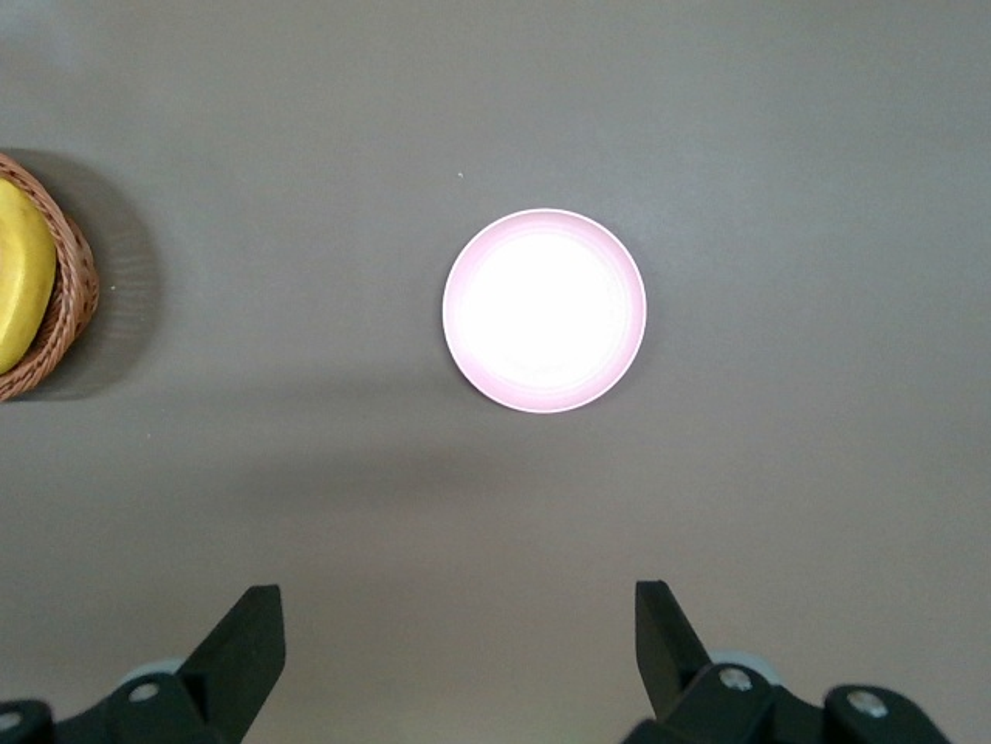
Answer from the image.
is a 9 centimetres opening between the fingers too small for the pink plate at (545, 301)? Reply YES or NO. YES.
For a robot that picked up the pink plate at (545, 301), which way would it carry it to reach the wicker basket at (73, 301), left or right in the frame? Left.
